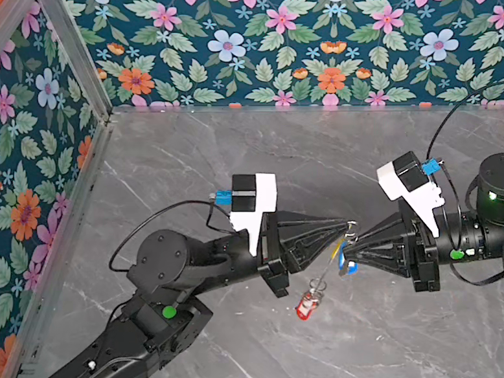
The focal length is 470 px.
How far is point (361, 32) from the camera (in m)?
1.095
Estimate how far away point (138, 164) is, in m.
1.125
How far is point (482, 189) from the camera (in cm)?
48.7
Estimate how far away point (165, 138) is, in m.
1.183
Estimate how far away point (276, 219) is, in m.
0.541
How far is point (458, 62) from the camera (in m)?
1.168
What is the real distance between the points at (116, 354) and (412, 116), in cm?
92.1
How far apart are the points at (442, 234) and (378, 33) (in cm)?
68.5
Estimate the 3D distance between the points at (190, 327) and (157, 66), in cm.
78.4
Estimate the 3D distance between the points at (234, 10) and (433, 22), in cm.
45.0
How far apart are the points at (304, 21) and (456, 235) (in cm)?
69.8
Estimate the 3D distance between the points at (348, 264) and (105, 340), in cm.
28.1
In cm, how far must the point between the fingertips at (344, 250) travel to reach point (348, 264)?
2.2
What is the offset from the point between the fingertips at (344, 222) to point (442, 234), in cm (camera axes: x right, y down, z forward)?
10.7, 1.1, -2.1
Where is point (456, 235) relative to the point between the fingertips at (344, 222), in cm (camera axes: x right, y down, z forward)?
12.2, 1.2, -2.3
